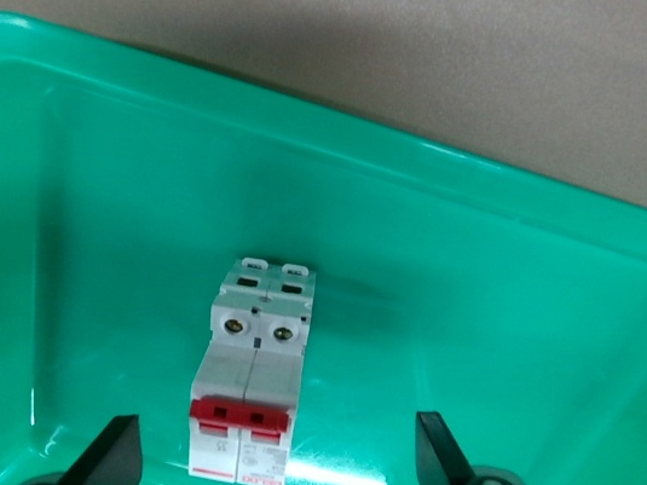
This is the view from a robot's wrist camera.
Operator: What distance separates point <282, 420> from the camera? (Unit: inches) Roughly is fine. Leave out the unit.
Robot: 6
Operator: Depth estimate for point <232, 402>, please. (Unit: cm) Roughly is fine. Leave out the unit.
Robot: 15
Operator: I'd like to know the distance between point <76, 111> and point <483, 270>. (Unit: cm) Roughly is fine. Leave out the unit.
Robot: 17
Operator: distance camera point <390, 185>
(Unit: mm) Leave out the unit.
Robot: 183
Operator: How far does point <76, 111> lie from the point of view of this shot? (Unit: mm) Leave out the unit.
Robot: 176
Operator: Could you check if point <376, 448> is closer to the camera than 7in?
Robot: nope
